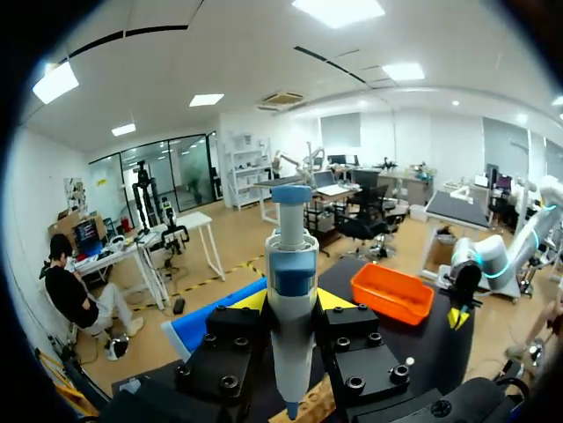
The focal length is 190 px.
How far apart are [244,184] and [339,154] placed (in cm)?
316.0

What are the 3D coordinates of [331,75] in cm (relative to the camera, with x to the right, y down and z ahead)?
(66.9, -242.4, 237.9)

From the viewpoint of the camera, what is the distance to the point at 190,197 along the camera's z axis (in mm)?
5106

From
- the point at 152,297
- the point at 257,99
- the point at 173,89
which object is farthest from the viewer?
the point at 257,99

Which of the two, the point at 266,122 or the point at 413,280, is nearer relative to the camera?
the point at 413,280

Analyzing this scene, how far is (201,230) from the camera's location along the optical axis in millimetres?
2074

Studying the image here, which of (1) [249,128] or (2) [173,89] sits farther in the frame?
(1) [249,128]

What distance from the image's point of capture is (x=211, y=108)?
3.451 metres

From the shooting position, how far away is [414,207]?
10.072ft

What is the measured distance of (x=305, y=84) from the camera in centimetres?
281.2

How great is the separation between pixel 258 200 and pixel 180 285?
3.338m

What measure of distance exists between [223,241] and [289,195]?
10.006 ft

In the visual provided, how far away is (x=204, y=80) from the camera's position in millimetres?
2002

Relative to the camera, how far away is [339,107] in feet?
13.838

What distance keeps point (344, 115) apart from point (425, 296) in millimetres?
5877

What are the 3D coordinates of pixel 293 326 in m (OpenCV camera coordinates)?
(0.001, 0.056, 0.088)

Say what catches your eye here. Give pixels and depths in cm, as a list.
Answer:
- pipette [291, 263]: 8.0 cm

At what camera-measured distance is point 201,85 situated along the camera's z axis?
2155mm
